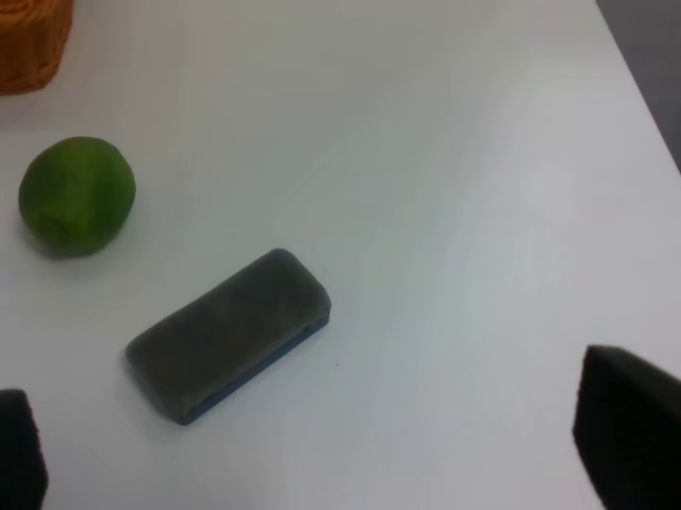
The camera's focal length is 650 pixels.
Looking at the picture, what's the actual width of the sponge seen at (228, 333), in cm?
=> 5.2 cm
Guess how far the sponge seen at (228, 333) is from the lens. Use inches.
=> 13.1 in
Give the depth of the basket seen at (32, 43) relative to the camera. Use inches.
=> 16.4 in
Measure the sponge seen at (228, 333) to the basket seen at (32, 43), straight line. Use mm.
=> 239 mm
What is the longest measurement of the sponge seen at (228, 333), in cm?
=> 10.4 cm
